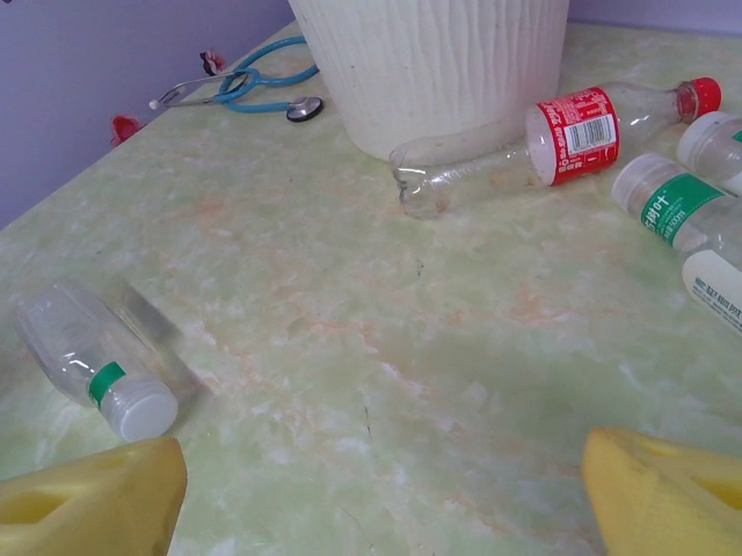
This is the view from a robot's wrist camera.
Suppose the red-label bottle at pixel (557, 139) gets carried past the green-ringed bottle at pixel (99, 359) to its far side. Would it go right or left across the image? Left.
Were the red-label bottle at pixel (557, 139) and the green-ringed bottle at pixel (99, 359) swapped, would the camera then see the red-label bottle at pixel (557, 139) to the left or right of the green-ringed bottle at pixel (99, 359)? Left.
